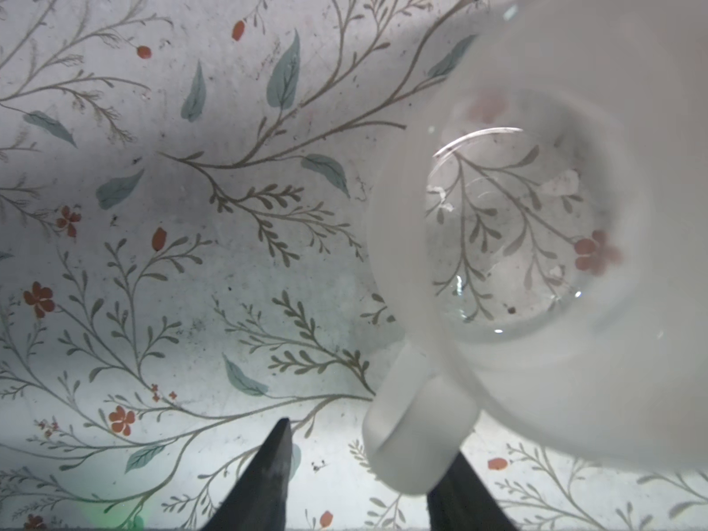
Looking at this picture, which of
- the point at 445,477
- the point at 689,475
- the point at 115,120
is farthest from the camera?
the point at 115,120

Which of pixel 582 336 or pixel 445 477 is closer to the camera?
pixel 445 477

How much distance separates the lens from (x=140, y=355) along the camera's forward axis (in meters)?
0.160

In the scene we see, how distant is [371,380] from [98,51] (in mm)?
203

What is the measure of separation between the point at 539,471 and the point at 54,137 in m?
0.283

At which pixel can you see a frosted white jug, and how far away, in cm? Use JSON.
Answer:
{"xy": [575, 275], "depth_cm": 12.4}

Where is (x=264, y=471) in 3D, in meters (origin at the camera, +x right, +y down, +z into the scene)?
(-0.021, 0.046, 0.071)

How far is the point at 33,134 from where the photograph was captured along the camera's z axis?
0.159 metres

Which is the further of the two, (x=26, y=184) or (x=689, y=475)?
(x=26, y=184)

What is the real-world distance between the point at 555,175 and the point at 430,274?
0.207 feet

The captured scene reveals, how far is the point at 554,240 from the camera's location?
0.124 meters

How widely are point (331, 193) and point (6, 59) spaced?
0.187 m

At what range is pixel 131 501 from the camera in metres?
0.168

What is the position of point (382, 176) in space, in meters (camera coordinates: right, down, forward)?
(0.013, -0.037, 0.133)

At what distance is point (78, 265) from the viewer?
0.161 metres

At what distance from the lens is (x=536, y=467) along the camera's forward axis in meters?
0.133

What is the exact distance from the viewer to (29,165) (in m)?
0.161

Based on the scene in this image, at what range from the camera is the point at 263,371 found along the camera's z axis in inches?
5.89
